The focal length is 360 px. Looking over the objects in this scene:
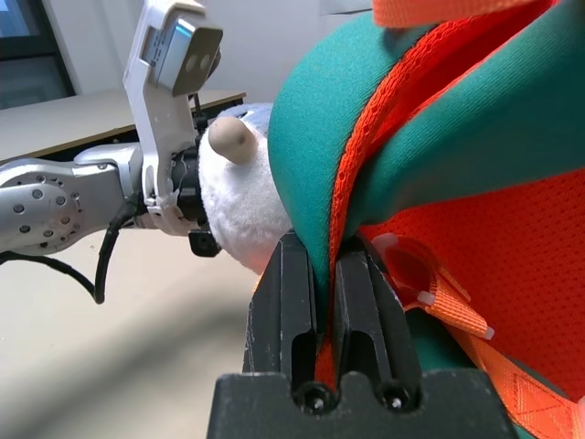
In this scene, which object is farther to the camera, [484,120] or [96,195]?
[96,195]

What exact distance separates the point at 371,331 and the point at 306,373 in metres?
0.017

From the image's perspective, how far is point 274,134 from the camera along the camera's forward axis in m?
0.109

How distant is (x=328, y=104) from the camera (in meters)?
0.096

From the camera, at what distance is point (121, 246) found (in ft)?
1.532

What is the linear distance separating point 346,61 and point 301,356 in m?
0.076

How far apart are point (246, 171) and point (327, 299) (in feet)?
0.254

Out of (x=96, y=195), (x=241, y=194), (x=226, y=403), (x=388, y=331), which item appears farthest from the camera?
(x=96, y=195)

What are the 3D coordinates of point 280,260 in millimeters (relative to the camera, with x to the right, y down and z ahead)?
(-1, 12, 101)

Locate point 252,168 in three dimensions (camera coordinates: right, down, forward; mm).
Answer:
(-14, -21, 157)

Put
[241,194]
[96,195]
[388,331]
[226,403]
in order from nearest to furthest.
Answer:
[226,403], [388,331], [241,194], [96,195]

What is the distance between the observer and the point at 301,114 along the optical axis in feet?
0.333

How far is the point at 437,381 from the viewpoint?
61mm

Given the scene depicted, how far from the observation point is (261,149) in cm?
15.9

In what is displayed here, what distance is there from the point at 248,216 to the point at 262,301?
7.3 cm

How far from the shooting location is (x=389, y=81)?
88 millimetres

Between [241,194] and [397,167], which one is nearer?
[397,167]

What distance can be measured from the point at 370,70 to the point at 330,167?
0.027 metres

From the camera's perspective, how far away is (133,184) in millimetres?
252

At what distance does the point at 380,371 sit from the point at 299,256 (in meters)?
0.040

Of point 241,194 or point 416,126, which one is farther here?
point 241,194

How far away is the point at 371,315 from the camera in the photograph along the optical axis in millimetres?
81

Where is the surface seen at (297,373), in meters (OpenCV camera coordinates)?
(0.003, 0.033, 0.076)
